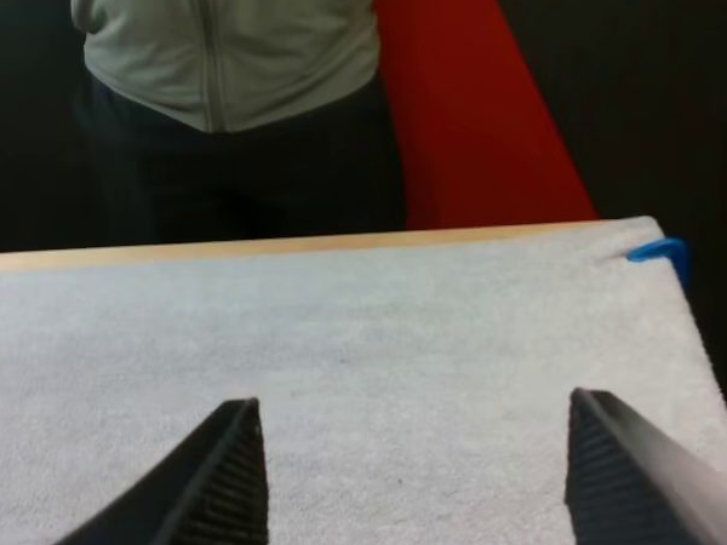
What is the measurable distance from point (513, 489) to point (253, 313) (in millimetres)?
333

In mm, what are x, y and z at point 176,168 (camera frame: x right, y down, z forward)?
(-233, -129, 932)

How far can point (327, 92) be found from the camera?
0.880m

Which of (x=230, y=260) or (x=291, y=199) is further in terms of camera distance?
(x=291, y=199)

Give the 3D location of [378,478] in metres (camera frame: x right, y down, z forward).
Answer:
(0.011, 0.146, 0.517)

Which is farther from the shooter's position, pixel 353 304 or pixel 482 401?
pixel 353 304

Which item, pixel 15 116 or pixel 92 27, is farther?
pixel 15 116

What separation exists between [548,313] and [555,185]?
384 millimetres

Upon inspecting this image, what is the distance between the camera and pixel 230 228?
0.971 m

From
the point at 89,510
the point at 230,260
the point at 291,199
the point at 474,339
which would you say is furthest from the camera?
the point at 291,199

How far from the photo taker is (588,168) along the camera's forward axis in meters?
0.983

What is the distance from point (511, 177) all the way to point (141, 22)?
49.9 cm

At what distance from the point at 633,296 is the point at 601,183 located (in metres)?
0.365

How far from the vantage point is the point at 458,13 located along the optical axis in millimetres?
899

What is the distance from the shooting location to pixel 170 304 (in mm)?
765

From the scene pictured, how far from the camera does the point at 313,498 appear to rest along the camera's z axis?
51.0 cm

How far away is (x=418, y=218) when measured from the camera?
1.055 meters

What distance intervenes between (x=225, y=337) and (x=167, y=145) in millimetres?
323

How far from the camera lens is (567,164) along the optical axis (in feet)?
3.222

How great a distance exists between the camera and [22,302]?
81.4 cm

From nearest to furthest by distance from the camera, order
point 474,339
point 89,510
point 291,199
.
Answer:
point 89,510 → point 474,339 → point 291,199

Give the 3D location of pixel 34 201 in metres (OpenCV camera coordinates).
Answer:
(-0.491, -0.106, 1.122)

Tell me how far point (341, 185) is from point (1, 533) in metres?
0.556
